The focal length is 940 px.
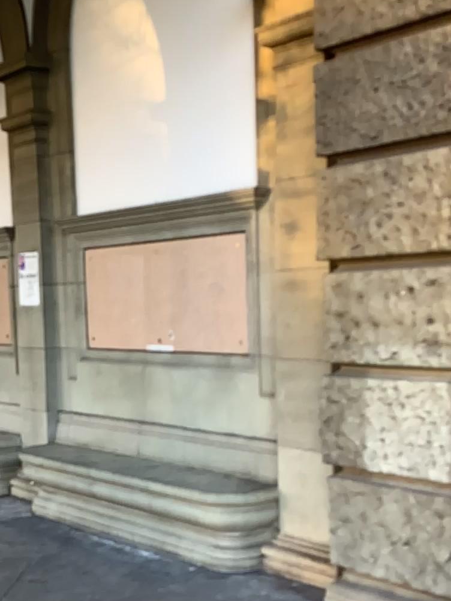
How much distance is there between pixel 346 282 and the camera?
4.64 m

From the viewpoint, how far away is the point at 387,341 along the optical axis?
4431mm

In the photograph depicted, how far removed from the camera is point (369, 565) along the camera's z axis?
4.56 metres

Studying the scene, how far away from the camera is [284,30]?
4873mm

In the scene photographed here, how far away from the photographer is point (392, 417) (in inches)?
174

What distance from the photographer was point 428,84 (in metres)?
4.24

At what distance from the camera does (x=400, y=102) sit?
433 cm
